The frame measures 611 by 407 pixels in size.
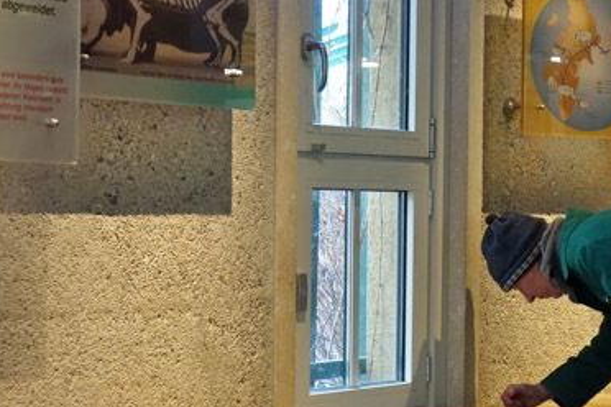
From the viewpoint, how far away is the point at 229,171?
529cm

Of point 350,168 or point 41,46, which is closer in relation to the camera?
point 41,46

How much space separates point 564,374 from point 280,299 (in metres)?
1.05

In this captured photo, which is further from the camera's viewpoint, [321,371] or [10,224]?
[321,371]

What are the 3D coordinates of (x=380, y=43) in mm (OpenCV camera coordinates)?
(274, -587, 6025)

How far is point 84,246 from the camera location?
484 cm

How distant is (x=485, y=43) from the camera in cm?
628

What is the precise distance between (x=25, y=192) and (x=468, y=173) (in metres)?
2.02

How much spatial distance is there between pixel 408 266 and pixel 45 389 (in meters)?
1.77

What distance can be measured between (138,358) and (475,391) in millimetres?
1698

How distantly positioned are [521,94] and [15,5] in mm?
2470

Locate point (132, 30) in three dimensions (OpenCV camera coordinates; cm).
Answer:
(-52, -52, 498)

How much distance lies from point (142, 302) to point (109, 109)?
598 mm

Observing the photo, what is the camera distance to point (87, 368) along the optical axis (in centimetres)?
486

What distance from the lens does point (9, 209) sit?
4642 mm

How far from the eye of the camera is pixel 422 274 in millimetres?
6111

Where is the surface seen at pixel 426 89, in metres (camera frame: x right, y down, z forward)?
(0.45, -0.43, 6.15)

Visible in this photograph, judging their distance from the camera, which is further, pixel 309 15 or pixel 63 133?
pixel 309 15

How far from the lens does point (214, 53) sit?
522 cm

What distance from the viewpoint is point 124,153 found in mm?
4979

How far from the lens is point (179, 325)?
5.14 m
